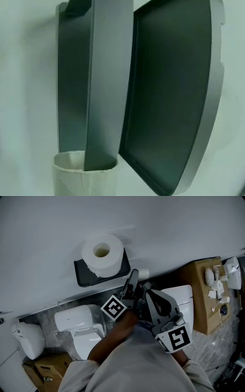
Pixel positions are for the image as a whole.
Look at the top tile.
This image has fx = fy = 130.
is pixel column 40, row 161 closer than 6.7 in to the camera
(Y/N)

Y

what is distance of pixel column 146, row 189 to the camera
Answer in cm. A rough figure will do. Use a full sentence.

The estimated depth of pixel column 146, row 189 from the camera is 21 cm.

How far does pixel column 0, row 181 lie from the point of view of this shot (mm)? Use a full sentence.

Looking through the camera, pixel column 0, row 181 is about 88 mm away.

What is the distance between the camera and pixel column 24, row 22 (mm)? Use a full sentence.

Looking through the camera, pixel column 24, row 22 is about 97 mm away.

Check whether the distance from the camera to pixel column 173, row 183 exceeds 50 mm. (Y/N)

Y

